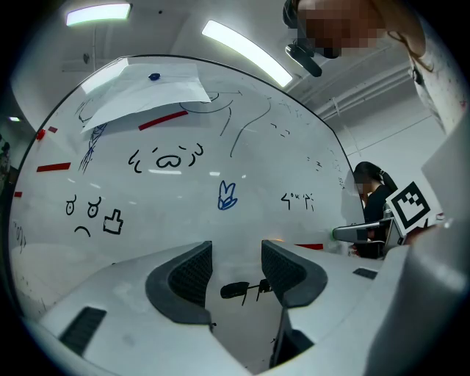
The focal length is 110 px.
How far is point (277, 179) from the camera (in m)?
0.176
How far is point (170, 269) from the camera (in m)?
0.054
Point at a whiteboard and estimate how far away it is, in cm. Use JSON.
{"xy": [242, 169], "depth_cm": 15.7}
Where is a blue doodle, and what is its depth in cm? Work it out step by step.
Position in the image: (228, 201)
Endpoints: (228, 186), (228, 208)
Size in pixels = 208 - 186 = 22 px
Actual size ≈ 2.8 cm
Depth = focal length × actual size / size in pixels = 110 × 2.8 / 22 = 14.0 cm
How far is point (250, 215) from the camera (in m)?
0.138
